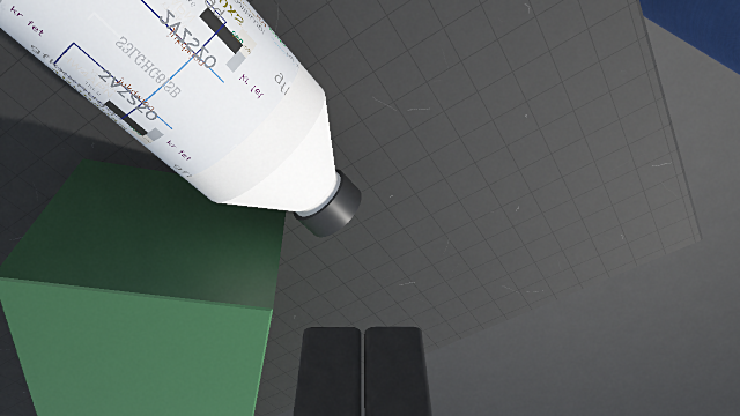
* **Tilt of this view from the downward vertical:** 38 deg
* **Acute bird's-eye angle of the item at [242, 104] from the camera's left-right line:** 54 deg
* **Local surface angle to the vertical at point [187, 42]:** 55 deg
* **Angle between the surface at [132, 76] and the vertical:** 89 deg
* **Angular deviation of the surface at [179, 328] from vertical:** 90 deg
